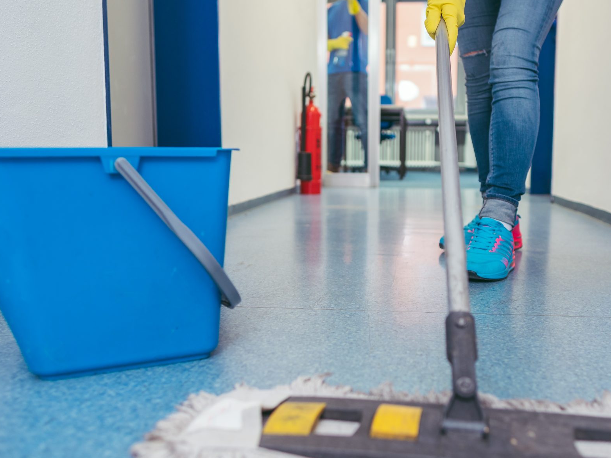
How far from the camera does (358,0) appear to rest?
447cm

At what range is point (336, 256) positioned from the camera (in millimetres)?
1515

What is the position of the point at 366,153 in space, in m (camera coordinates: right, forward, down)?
(0.46, 4.50, -0.57)

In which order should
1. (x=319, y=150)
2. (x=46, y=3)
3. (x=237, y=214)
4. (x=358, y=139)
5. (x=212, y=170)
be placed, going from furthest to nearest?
(x=358, y=139) → (x=319, y=150) → (x=237, y=214) → (x=46, y=3) → (x=212, y=170)

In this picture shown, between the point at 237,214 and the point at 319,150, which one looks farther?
the point at 319,150

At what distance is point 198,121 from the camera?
7.60 ft

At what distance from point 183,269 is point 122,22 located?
1630 mm

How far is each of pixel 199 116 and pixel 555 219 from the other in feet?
4.79

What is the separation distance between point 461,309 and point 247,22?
8.06ft

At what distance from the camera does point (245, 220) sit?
2.35 m

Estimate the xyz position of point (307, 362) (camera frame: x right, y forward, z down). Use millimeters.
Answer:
(4, 746, 164)

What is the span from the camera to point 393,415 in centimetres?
50

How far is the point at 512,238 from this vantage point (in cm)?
127

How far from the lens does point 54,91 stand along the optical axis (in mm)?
1163

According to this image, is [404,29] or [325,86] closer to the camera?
[325,86]

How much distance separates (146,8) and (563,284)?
1.83m

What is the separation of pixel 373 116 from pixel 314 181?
952 millimetres

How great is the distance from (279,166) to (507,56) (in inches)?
91.3

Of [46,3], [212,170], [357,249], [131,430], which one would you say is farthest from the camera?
[357,249]

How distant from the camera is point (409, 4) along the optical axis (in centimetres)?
800

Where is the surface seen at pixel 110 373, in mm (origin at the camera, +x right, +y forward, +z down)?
(-223, 724, 167)

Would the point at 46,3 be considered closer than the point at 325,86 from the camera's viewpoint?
Yes

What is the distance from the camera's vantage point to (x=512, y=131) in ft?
4.03
